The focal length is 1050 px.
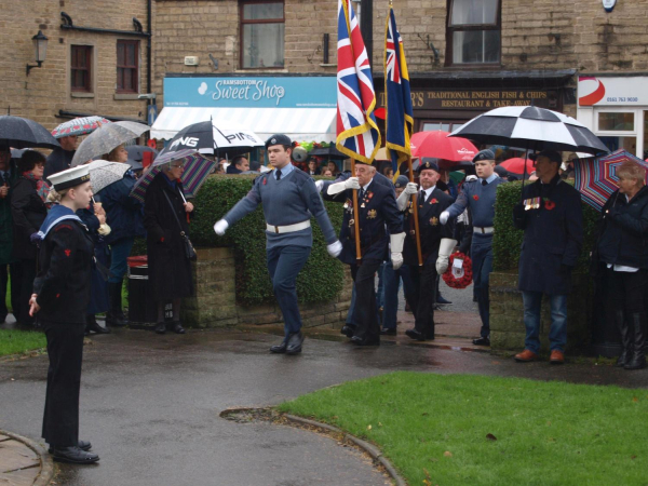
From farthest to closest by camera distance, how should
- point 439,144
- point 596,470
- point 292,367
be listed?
point 439,144, point 292,367, point 596,470

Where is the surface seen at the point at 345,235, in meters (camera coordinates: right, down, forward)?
(0.21, -0.07, 10.62)

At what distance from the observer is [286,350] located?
9.70 meters

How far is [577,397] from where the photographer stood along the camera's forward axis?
25.2 ft

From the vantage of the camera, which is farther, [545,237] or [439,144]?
[439,144]

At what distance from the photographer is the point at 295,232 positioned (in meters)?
9.68

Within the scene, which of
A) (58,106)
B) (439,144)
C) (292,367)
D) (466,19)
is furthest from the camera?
(58,106)

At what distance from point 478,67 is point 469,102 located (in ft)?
2.98

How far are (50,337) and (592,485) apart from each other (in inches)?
127

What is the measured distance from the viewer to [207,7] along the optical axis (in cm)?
2920

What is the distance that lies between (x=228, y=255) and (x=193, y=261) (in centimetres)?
51

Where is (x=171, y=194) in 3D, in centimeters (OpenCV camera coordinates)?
(-155, -49, 1067)

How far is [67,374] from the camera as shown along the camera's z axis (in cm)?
627

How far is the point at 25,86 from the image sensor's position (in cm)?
3453

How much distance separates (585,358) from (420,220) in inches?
98.7

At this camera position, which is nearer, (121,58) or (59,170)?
(59,170)

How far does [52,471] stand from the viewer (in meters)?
6.04

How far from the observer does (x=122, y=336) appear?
34.6 ft

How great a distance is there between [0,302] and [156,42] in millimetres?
19638

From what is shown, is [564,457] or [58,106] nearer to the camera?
[564,457]

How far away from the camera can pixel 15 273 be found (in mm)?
11156

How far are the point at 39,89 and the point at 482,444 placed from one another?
101ft

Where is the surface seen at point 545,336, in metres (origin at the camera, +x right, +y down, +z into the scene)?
(2.05, 0.86, 9.73)
